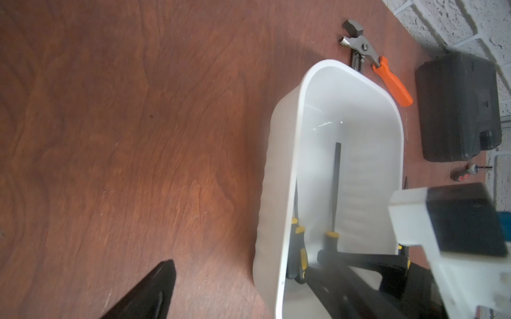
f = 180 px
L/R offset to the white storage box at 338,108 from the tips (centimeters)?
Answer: 11.4 centimeters right.
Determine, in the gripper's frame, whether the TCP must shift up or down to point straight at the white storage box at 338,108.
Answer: Up.
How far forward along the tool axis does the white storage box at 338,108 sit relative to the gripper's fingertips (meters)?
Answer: 0.182 meters.
